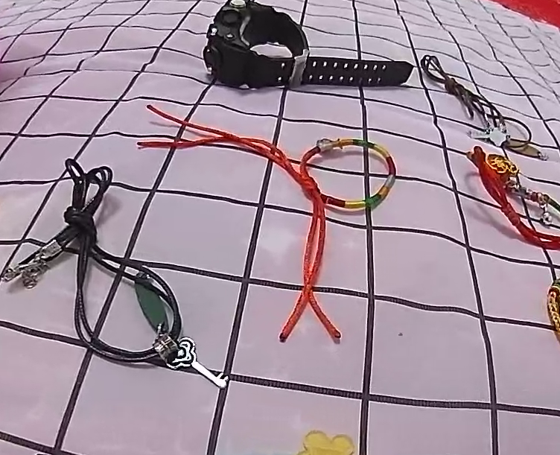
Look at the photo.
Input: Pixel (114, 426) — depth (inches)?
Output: 4.9
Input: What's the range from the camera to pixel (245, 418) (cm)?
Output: 13.3
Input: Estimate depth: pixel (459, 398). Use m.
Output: 0.142
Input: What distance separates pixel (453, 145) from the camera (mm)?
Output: 255
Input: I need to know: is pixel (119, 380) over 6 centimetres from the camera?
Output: yes
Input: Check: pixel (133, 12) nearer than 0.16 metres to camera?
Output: no
